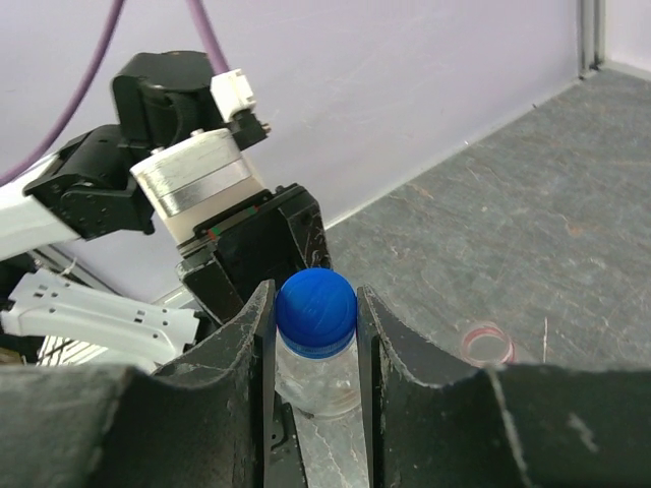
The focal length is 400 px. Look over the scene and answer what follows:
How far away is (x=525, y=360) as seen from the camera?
1.425ft

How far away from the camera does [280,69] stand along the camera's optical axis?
0.623 m

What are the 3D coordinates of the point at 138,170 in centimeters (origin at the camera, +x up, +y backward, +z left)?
(3.3, -17.6, 8.2)

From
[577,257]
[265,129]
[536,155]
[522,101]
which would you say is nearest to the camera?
[265,129]

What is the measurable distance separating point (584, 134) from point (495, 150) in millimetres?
127

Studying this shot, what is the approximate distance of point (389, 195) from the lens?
724 millimetres

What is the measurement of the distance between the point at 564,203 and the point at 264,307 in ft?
1.820

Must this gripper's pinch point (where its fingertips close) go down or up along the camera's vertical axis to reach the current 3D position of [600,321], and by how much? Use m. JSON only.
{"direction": "down", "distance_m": 0.065}

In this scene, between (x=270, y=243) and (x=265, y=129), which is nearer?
(x=265, y=129)

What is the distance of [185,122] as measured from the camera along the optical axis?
0.238m

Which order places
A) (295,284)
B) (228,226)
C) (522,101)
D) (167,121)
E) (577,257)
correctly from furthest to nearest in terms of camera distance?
(522,101), (577,257), (167,121), (228,226), (295,284)

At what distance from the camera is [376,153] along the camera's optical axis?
2.480 feet

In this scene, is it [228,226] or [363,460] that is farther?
[363,460]

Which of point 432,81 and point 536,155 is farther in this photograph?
point 432,81

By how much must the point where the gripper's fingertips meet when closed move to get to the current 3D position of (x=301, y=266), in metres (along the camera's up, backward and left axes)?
(0.004, -0.096, 0.012)

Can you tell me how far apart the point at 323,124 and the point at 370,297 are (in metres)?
0.614

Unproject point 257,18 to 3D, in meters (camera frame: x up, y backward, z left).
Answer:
(0.329, -0.573, 0.096)

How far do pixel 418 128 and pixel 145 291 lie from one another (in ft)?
2.080

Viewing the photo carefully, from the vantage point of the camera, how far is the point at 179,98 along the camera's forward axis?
22.9 centimetres

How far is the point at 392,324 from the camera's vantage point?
0.335 feet

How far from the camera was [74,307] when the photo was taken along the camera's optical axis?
432mm

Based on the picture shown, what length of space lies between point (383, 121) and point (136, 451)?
0.736m

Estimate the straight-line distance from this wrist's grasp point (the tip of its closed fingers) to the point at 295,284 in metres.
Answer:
0.012

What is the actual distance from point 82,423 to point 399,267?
58.8 cm

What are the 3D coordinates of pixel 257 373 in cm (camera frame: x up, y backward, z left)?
(-2.6, -8.1, 1.3)

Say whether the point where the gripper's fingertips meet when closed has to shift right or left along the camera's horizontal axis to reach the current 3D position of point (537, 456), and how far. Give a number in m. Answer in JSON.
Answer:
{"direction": "right", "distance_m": 0.019}

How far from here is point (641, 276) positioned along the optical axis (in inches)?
17.23
